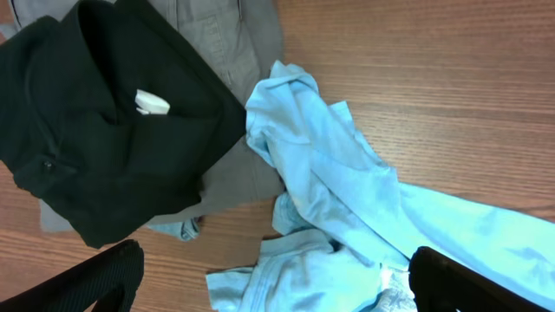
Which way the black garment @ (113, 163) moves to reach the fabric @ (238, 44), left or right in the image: right.
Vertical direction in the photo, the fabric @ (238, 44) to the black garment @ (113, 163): down.
